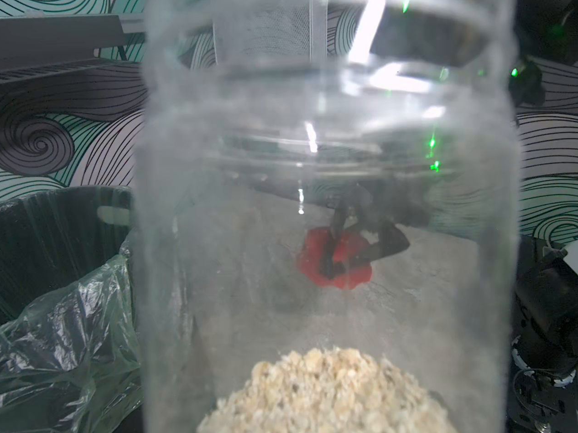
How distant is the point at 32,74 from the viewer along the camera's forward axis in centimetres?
41.8

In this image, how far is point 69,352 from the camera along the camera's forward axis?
185 mm

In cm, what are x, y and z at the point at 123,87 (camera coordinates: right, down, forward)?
(-33.0, -24.2, 66.3)

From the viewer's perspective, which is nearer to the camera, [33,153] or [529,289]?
[529,289]

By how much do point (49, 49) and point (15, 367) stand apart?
0.403 metres

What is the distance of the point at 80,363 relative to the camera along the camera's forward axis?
0.613 ft

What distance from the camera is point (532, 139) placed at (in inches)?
21.03

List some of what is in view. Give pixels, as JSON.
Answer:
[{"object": "clear liner", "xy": [0, 307]}]

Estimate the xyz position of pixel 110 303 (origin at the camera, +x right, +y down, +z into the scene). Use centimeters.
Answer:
(-11.4, 5.3, 20.6)

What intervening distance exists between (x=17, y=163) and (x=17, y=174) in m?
0.017

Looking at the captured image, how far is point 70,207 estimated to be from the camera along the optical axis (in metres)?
0.341

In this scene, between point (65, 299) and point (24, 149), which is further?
point (24, 149)

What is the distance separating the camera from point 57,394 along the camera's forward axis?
0.187 m

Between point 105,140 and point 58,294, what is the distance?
0.545 meters

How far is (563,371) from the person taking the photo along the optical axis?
0.331 meters

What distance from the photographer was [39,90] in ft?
1.839

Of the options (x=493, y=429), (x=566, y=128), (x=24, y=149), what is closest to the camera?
(x=493, y=429)

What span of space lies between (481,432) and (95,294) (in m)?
0.215
